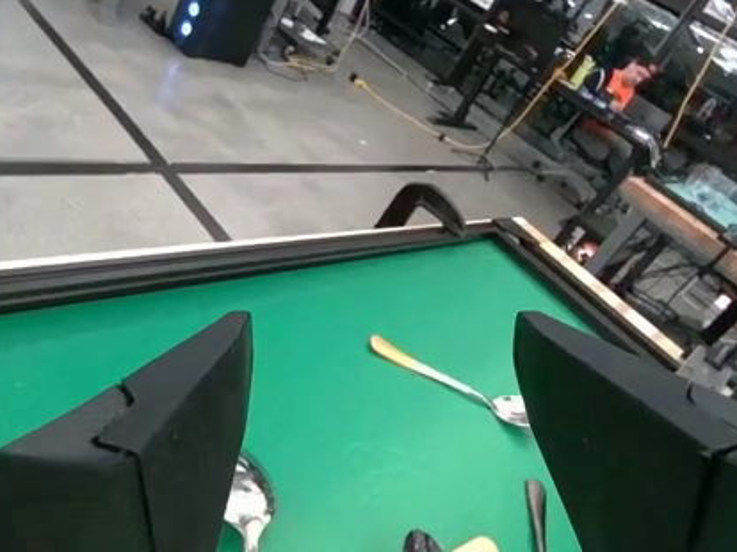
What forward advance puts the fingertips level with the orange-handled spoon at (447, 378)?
0.316 m
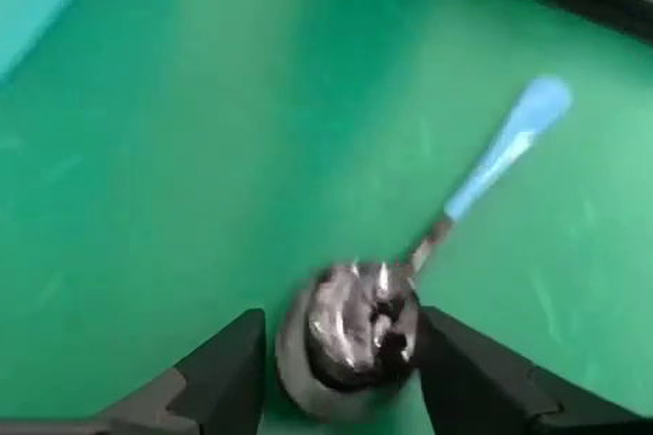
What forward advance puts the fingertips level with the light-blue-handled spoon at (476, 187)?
0.052 m
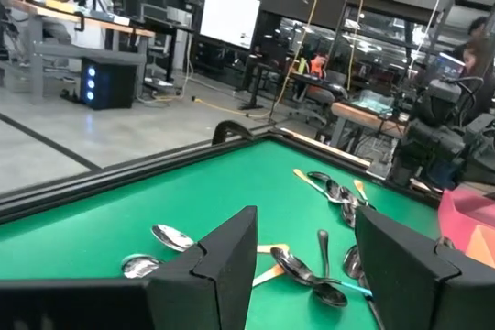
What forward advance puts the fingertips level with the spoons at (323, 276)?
0.197 m
